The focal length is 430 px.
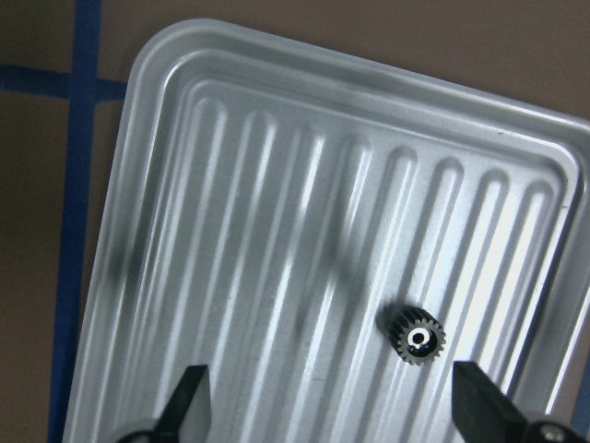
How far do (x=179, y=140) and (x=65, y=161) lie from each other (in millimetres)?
47

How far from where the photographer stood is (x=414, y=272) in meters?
0.183

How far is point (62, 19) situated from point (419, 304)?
18.4 cm

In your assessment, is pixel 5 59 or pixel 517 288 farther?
pixel 517 288

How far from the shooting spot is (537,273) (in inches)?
7.30

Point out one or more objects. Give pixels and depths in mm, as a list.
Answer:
- ridged silver tray (230,232): 177 mm

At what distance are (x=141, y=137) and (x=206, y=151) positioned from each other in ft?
0.083

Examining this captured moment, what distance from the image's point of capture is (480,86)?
0.572ft

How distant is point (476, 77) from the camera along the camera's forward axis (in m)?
0.174

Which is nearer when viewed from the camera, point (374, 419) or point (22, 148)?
point (22, 148)

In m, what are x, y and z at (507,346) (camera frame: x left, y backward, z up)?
(-0.093, -0.190, -0.055)

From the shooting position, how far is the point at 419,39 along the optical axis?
6.73 inches

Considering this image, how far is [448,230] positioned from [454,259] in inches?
0.52

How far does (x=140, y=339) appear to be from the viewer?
0.182 metres

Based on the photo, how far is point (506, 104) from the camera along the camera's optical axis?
0.170m

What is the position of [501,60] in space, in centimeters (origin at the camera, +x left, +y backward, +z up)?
(-8.3, -17.3, 6.5)

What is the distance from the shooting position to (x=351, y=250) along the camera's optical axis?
7.10 inches
